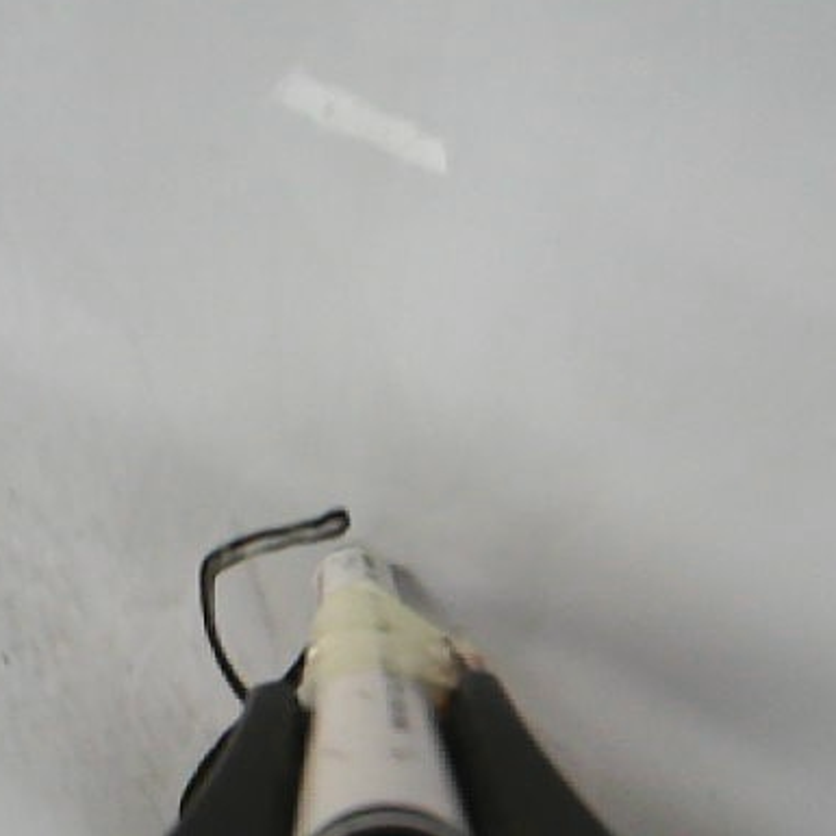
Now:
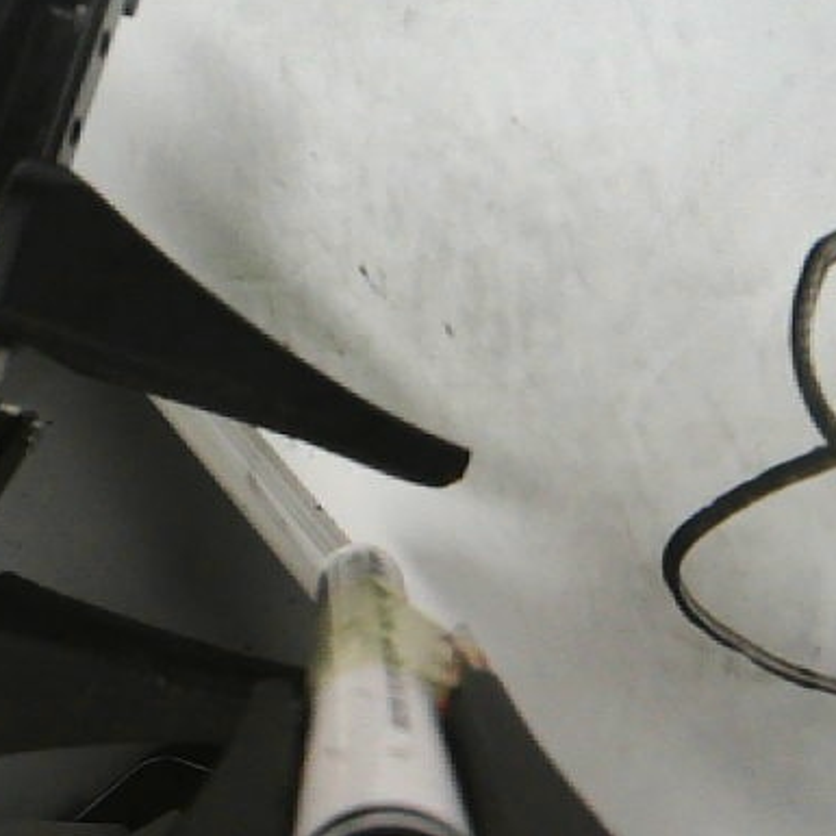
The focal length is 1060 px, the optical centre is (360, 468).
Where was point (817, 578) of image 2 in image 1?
hidden
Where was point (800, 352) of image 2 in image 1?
[215, 643]
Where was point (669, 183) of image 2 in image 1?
[112, 530]
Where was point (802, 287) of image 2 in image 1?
[204, 595]
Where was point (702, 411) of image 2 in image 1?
[173, 698]
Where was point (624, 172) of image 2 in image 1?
[84, 525]
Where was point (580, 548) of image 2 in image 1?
[127, 826]
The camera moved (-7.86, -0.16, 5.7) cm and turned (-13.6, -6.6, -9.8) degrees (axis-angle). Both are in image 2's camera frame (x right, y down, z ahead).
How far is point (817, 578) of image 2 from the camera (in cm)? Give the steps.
In image 1: hidden, so can't triangulate
Depth by eye ≈ 18.5 cm
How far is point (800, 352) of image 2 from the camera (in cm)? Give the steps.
In image 1: (215, 643)
Lens distortion: small
Without the rotation = (215, 643) rotated by (13.6, 6.6, 9.8) degrees = (333, 374)
Parallax in x = 333 - 800 = -467 px
Pixels from centre = 333 - 360 = -27 px
Depth = (focal length · move right - pixels from centre · move ahead) / parallax = (1060 · (-7.86) - (-27) · 5.7) / (-467) = (-8331.6 - (-153.9)) / (-467) = -8177.7 / (-467) = 17.5 cm
